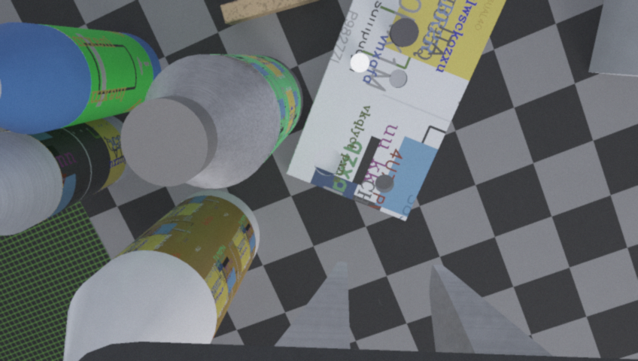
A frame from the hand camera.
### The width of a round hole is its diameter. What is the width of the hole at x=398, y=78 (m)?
0.012

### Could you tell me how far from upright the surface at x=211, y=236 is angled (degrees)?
0

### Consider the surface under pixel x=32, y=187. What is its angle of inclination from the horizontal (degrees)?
68

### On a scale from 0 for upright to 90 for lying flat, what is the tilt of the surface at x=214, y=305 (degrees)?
1

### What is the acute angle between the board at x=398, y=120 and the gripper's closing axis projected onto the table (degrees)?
70

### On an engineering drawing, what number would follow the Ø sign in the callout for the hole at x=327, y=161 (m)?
0.019

